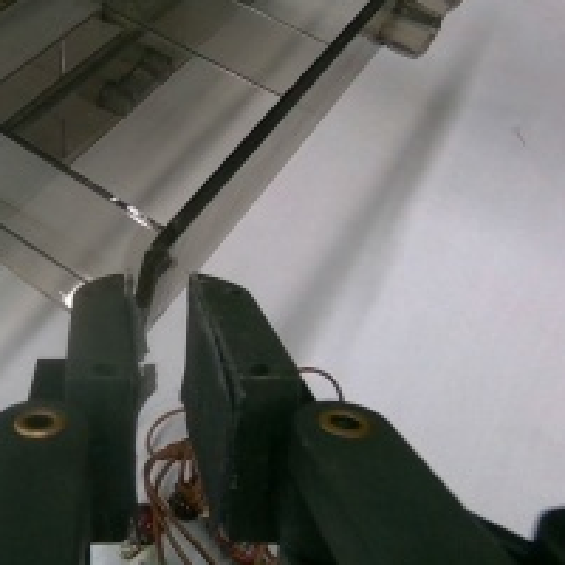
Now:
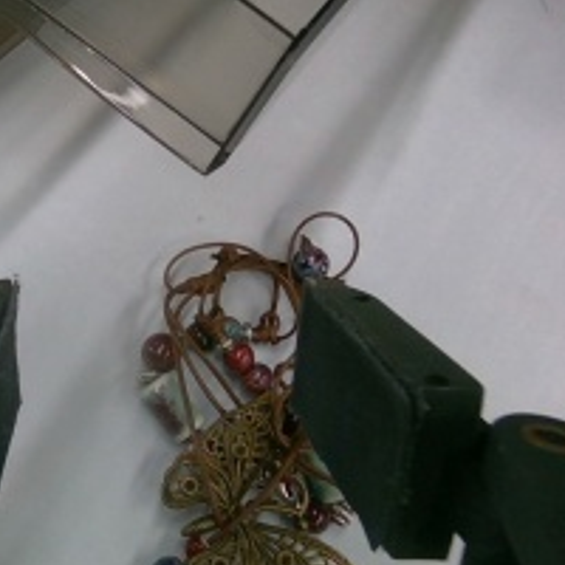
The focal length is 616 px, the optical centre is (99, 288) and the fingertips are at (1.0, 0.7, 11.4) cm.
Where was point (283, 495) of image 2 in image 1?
out of view
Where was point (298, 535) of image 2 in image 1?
out of view
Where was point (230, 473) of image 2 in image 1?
out of view
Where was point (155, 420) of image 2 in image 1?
out of view
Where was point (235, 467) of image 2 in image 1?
out of view
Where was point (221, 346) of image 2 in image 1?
[203, 515]
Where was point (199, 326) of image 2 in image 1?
[179, 495]
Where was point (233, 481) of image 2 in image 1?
out of view
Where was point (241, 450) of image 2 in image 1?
out of view
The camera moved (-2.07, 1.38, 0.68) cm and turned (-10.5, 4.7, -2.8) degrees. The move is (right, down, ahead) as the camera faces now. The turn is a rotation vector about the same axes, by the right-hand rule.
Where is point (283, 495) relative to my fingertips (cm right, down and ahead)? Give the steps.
In image 1: out of view, so can't triangulate
Depth ≈ 14.5 cm
Right of the camera = (x − centre x) × depth / focal length = (283 − 99) × 14.5 / 616 = 4.3 cm
Down from the camera = (y − centre y) × depth / focal length = (495 − 288) × 14.5 / 616 = 4.9 cm
Offset = (right, down, depth) − fingertips = (4.3, 4.9, 14.5) − (1.0, 0.7, 11.4) = (3.3, 4.2, 3.1) cm
If I closed now, would that point be between the fingertips? no
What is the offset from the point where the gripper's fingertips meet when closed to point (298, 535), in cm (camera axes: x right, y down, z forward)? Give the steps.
In image 1: out of view, so can't triangulate
Depth ≈ 14.2 cm
Right of the camera = (x − centre x) × depth / focal length = (298 − 99) × 14.2 / 616 = 4.6 cm
Down from the camera = (y − centre y) × depth / focal length = (535 − 288) × 14.2 / 616 = 5.7 cm
Offset = (right, down, depth) − fingertips = (4.6, 5.7, 14.2) − (1.0, 0.7, 11.4) = (3.6, 5.0, 2.8) cm
If I closed now, would that point be between the fingertips? no
